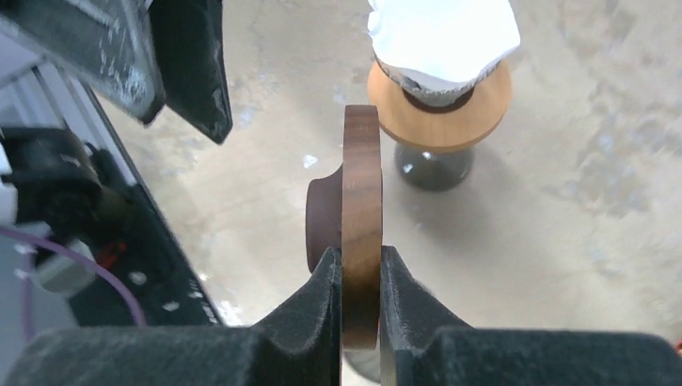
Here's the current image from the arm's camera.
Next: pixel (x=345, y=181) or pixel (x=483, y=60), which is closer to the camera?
pixel (x=345, y=181)

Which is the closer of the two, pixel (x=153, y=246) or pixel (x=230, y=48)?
pixel (x=153, y=246)

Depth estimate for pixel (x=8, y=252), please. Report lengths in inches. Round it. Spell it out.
twenty inches

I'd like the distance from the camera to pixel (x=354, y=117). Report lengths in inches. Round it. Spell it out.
six inches

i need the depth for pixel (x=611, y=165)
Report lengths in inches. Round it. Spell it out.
seventeen inches

